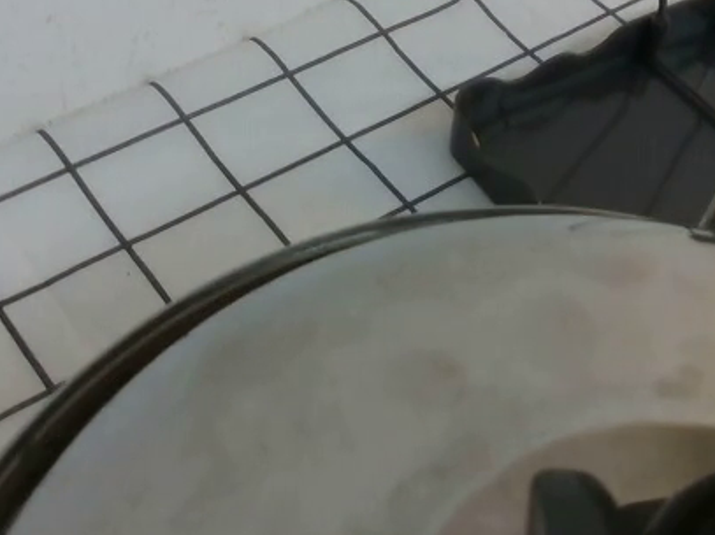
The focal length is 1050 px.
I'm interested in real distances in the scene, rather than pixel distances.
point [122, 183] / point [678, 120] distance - 22.6 centimetres.
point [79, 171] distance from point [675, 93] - 24.4 centimetres.
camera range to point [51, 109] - 40.8 centimetres.
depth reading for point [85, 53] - 40.1 centimetres.
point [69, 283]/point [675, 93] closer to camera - Point [69, 283].
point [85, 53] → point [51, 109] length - 2.6 centimetres.
